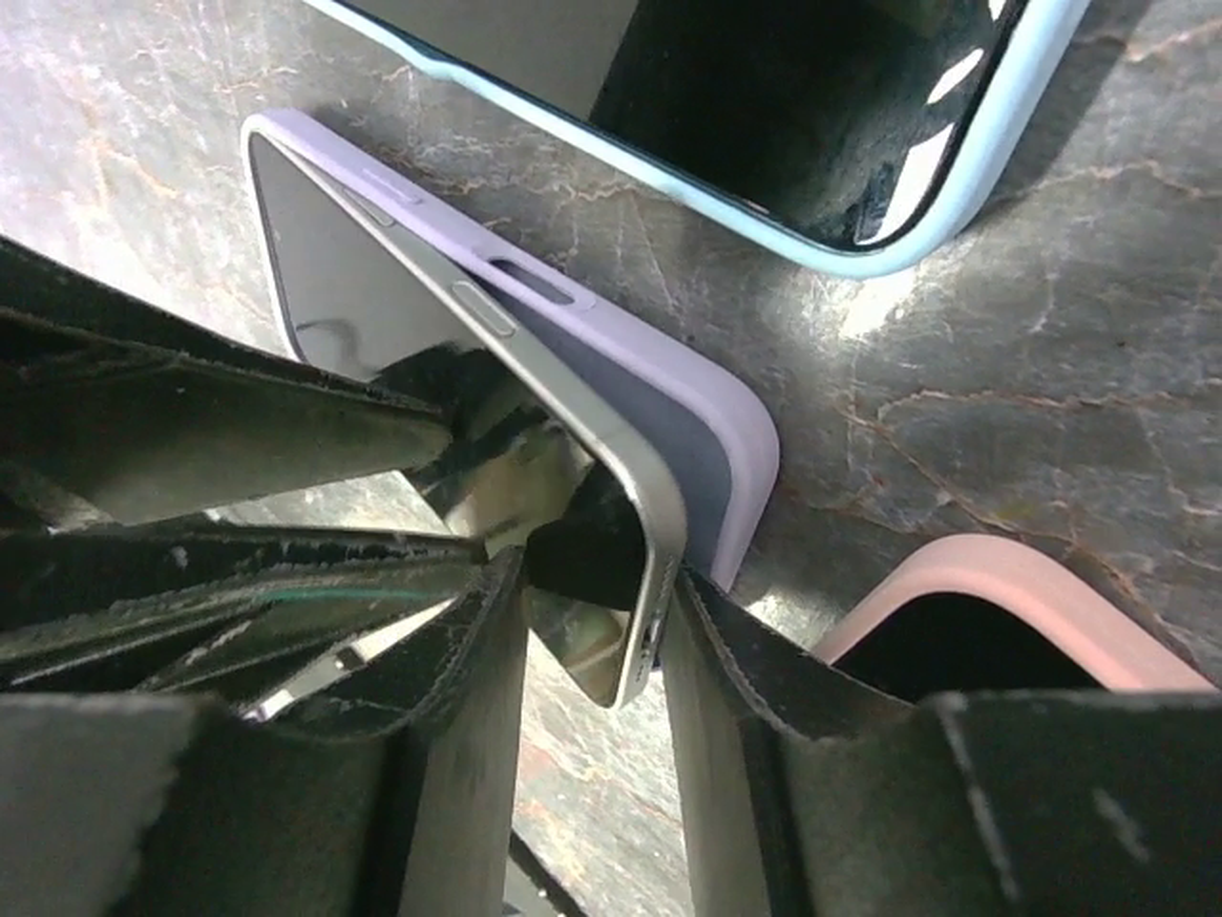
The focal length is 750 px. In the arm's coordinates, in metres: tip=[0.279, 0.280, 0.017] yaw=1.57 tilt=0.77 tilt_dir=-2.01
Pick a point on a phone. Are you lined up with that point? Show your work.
Phone: at (701, 419)
Going straight down, the gripper lands at: (597, 564)
Gap right in the image ≈ 0.023 m
Gap up in the image ≈ 0.042 m
Image right, in the arm's axes = (cos(yaw), sin(yaw)) = (cos(1.57), sin(1.57)) = (0.001, 1.000)
Image up, in the arm's axes = (-sin(yaw), cos(yaw)) = (-1.000, 0.001)
Move = gap right · image right + gap up · image up = 0.023 · (0.001, 1.000) + 0.042 · (-1.000, 0.001) = (-0.042, 0.023) m
Goal = tip + move = (0.279, 0.280) + (-0.042, 0.023) = (0.237, 0.303) m
Distance to move = √((-0.042)² + 0.023²) = 0.048 m
Lined up (within 0.02 m)? 0.048 ≥ 0.02, so no
